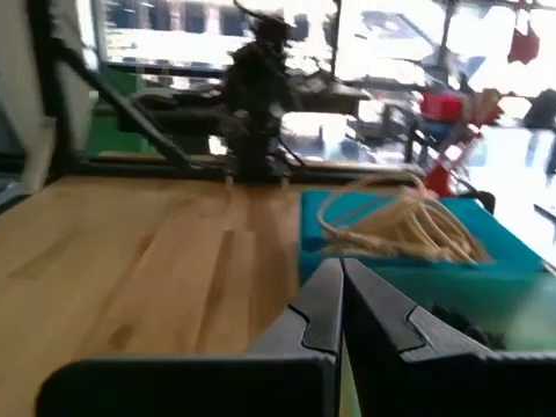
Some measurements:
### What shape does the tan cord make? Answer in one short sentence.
It is bundled into loose, rounded loops.

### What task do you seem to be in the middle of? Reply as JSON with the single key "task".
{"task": "handling a tan cord or cable at a workbench"}

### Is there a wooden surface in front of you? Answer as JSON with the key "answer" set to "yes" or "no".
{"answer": "yes"}

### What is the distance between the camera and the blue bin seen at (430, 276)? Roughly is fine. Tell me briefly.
33 centimeters from the camera.

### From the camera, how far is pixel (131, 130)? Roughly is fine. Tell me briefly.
Its depth is about 73 centimeters.

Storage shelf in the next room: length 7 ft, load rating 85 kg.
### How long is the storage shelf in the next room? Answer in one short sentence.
The storage shelf is 7 ft long.

